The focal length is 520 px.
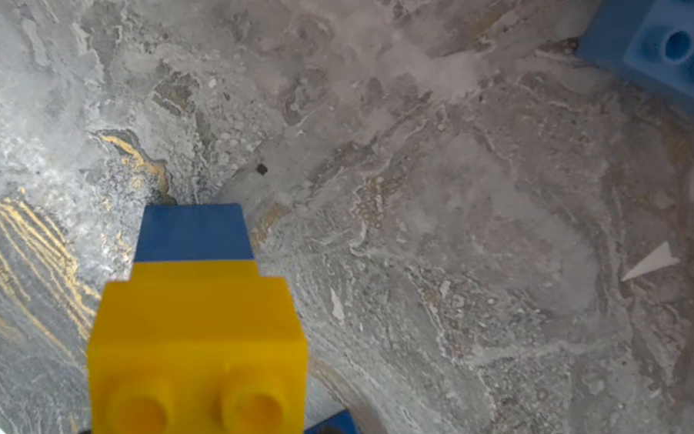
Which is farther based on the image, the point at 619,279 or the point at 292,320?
the point at 619,279

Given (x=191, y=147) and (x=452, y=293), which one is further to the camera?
(x=452, y=293)

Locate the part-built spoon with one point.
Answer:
[198,334]

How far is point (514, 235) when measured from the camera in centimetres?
20.1

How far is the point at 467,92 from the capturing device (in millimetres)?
177

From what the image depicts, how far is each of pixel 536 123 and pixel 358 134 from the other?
2.34 inches

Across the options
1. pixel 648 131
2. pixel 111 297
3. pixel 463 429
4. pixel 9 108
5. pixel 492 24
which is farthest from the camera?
pixel 463 429

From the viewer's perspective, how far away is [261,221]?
17.2cm

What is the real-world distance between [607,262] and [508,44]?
0.282 feet

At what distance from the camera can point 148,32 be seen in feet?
0.461

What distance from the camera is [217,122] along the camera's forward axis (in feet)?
0.512

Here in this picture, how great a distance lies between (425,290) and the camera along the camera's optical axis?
199mm

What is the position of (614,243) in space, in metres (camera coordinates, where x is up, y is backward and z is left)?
(-0.007, -0.213, -0.089)

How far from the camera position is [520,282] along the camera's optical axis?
20.8cm

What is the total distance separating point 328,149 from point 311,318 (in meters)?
0.058

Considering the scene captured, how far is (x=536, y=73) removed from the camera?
0.598ft

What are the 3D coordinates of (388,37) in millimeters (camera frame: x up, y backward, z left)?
(52, -163, -11)

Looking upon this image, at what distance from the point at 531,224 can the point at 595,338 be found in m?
0.054
